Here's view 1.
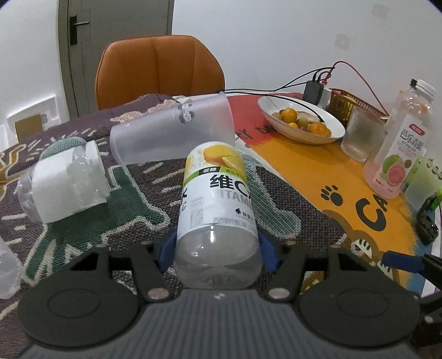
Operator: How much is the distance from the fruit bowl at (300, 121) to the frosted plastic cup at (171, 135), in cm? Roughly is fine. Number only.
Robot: 28
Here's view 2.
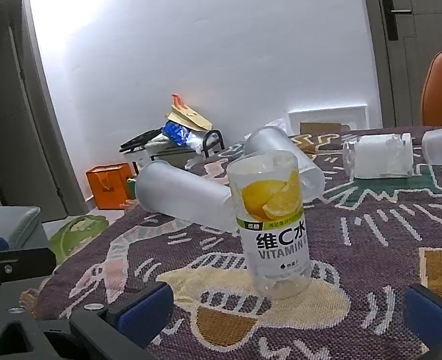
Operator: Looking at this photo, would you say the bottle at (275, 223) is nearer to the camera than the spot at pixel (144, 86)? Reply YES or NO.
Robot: YES
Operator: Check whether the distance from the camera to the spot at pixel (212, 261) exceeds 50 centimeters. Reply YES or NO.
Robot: NO
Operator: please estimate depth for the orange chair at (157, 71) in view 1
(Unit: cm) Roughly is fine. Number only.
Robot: 61
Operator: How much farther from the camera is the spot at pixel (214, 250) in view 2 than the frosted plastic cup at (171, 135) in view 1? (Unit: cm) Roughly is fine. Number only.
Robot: 20
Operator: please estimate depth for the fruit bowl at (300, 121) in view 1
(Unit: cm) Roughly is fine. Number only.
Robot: 38
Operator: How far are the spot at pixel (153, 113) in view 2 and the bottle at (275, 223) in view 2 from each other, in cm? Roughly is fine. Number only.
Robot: 226
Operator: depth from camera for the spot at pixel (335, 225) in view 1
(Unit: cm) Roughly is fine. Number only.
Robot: 19
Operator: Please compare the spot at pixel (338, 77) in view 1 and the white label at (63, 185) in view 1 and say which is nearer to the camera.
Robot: white label at (63, 185) in view 1
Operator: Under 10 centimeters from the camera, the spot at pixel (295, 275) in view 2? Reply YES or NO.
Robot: NO
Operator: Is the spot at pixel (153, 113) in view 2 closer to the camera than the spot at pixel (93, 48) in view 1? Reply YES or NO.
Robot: NO
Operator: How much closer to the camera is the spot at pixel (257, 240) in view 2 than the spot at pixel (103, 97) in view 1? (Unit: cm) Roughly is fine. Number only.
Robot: 19
